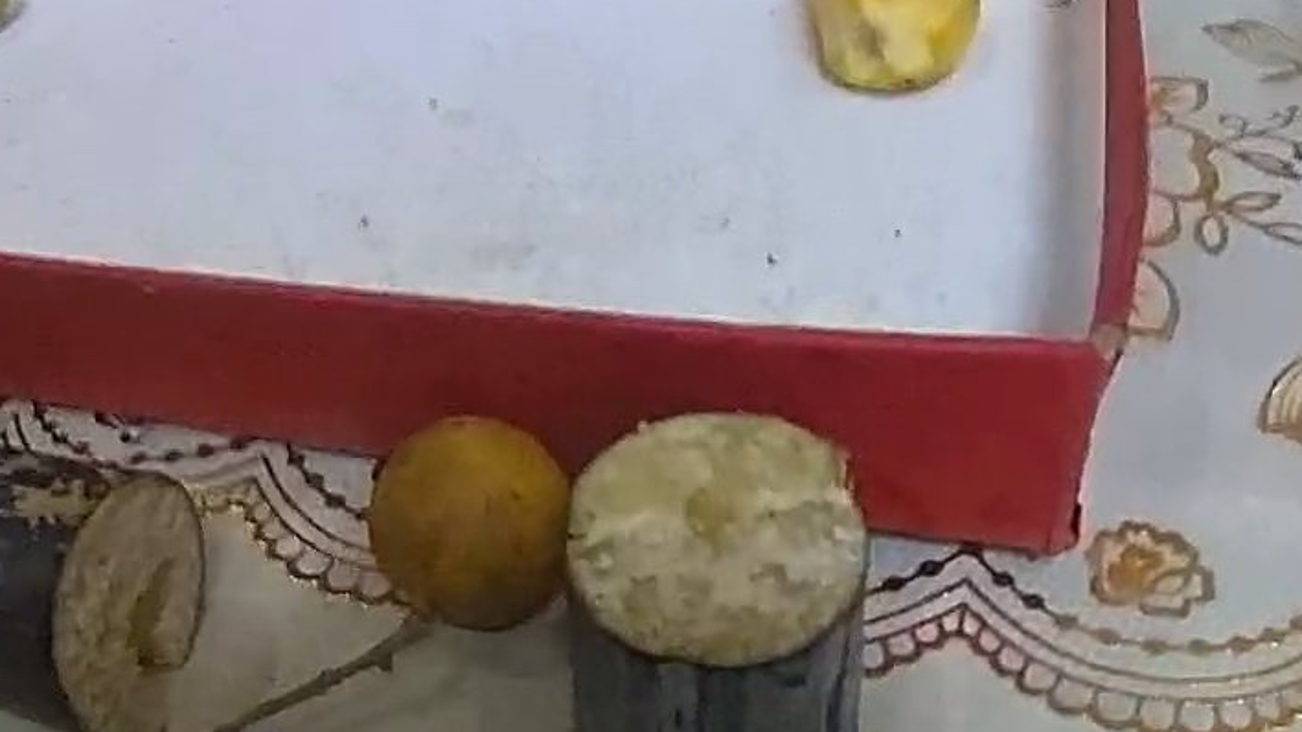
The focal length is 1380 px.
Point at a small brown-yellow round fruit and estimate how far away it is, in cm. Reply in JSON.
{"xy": [469, 501], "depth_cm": 16.7}
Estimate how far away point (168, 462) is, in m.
0.200
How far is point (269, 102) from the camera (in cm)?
28.6
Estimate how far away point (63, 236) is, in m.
0.247
